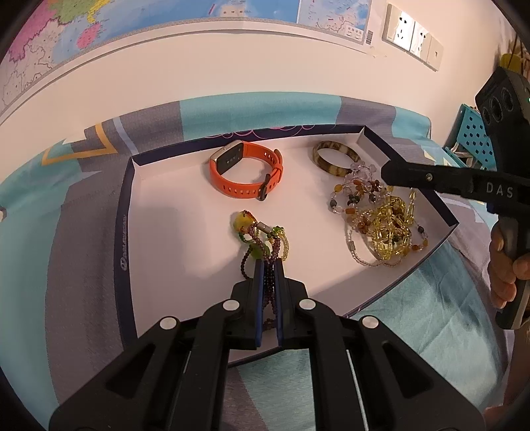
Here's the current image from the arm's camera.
Looking at the orange watch, how wide is it?
Answer:
approx. 6.5 centimeters
Hey, which is nearer the camera, the orange watch or the shallow white box at (x=179, y=252)?
Answer:
the shallow white box
